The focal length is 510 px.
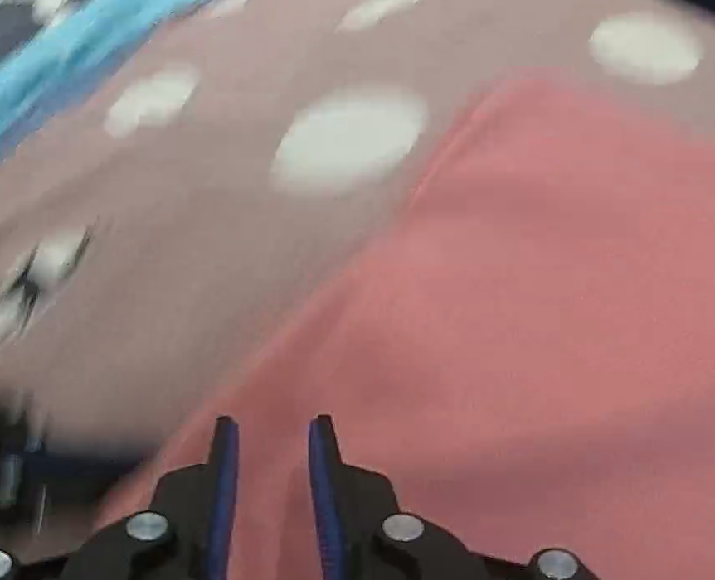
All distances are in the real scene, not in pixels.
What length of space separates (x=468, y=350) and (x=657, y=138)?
5.51 inches

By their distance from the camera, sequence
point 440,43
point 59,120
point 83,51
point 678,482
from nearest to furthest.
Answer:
1. point 678,482
2. point 440,43
3. point 59,120
4. point 83,51

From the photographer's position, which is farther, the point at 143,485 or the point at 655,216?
the point at 655,216

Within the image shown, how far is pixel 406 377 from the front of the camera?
0.150 m

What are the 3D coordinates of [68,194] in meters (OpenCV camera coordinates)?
(-0.179, -0.062, 0.277)

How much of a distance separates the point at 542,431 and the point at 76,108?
1.288 ft

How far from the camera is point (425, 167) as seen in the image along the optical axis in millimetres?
207

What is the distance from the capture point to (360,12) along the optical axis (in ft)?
1.095

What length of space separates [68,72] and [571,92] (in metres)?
0.412

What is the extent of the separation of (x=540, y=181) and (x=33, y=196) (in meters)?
0.303

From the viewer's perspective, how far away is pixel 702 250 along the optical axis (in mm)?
157

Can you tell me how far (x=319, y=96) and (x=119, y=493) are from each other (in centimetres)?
21.6

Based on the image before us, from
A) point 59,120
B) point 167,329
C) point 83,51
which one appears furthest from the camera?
point 83,51

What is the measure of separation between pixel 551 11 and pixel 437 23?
0.253ft

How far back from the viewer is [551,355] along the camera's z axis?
14.8cm

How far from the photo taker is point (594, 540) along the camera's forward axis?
4.47 inches

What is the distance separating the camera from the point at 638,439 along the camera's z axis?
0.126 metres

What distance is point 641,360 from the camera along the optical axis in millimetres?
140

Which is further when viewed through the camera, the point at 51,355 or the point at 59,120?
the point at 59,120

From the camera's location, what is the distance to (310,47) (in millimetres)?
307

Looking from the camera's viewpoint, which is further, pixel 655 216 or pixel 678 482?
pixel 655 216

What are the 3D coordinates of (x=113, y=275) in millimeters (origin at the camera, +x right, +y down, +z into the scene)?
(-111, -7, 214)

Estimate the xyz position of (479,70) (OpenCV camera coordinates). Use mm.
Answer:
(68, -115, 246)
